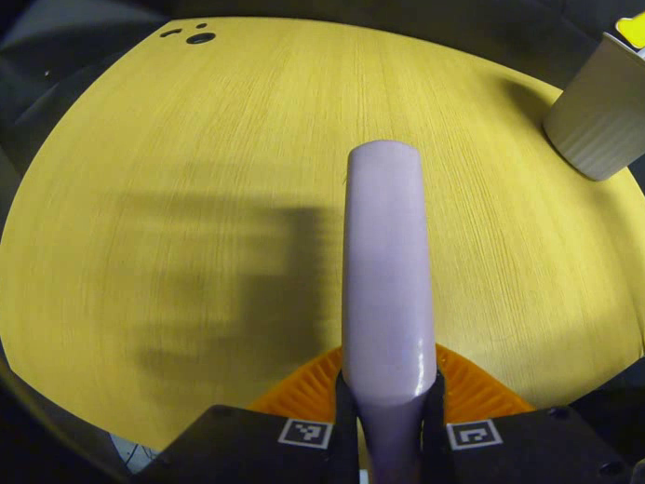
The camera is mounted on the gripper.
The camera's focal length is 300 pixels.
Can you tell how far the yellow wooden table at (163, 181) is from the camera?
around 27.0 cm
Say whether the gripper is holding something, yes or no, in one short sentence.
Yes, the gripper is holding something.
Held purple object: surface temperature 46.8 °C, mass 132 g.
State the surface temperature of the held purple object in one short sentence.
The surface temperature of the held purple object is 46.8 °C.
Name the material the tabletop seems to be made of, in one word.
Wood
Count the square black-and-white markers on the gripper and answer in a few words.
Two square markers
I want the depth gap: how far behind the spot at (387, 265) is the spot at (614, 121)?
around 13.5 cm
